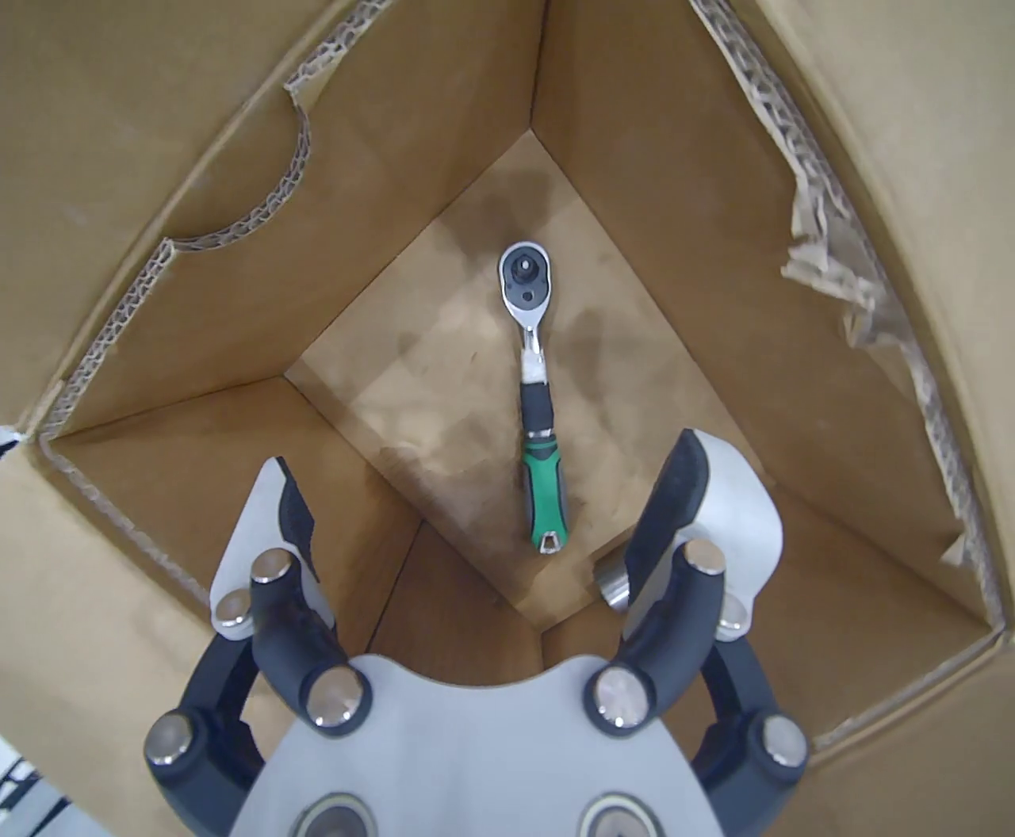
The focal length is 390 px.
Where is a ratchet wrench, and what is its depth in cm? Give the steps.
Location: (534, 398)
Edge pixels: (522, 242), (548, 554)
Size in the image = √((548 − 522)² + (554 − 242)²) = 313 px
Real size ≈ 20.8 cm
Distance = focal length × real size ÷ size in the image = 390 × 20.8 ÷ 313 = 25.9 cm
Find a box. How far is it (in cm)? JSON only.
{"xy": [380, 158], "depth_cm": 14.1}
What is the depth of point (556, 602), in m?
0.310
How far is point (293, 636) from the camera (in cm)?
6.9
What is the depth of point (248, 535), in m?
0.092
